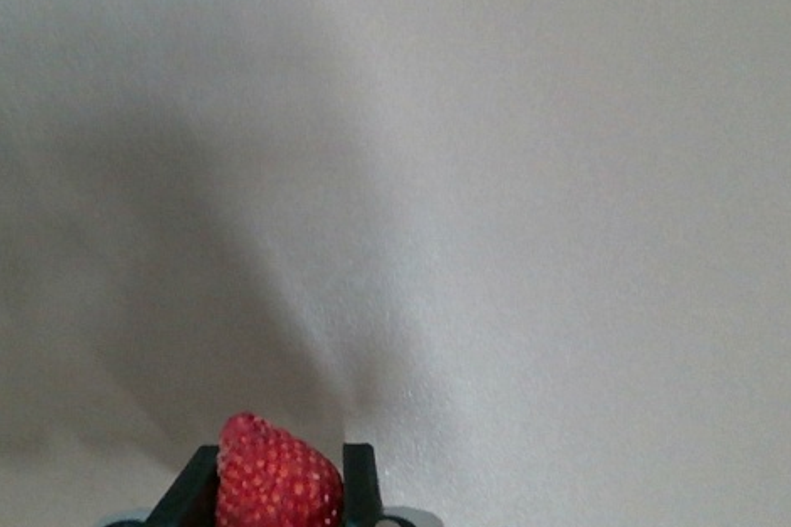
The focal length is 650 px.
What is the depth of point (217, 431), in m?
0.165
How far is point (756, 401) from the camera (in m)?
0.187
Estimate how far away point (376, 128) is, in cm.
16.8
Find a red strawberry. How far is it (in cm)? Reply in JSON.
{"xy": [281, 490], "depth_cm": 13.2}
